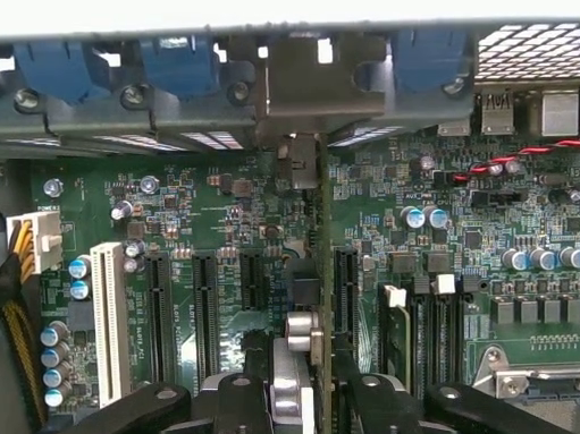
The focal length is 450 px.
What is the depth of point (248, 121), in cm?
8.7
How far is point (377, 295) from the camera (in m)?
0.198
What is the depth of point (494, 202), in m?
0.190
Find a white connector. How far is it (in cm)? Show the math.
Location: (47, 239)
Opposite edges: (32, 213), (39, 273)
Span in the image = sqrt((39 - 32)**2 + (273 - 213)**2) = 60 px
Actual span ~ 2.3 cm
Distance = focal length * actual span / span in the image = 450 * 2.3 / 60 = 17.2 cm
